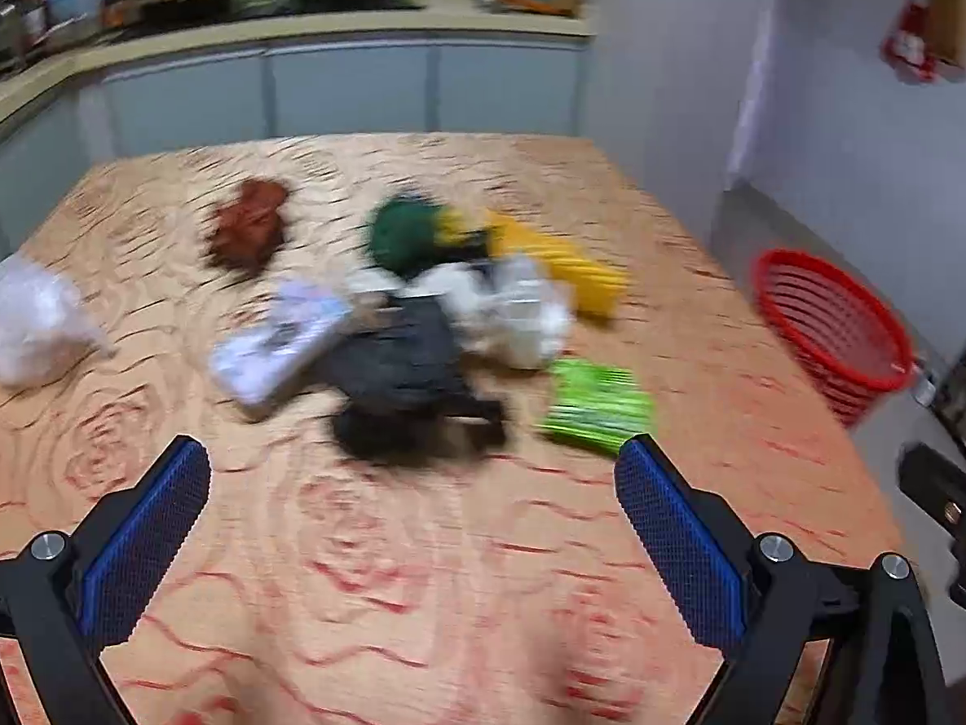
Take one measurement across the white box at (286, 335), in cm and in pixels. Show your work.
Actual span ≈ 8.0 cm
Edges: (225, 393), (332, 292)
Span in pixels = √((332 - 225)² + (393 - 292)²) = 147 px
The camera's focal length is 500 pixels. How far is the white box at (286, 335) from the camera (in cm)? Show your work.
Depth = focal length × actual span / span in pixels = 500 × 8.0 / 147 = 27.2 cm
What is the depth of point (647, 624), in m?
0.166
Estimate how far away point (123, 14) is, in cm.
110.9
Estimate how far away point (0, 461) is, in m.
0.214
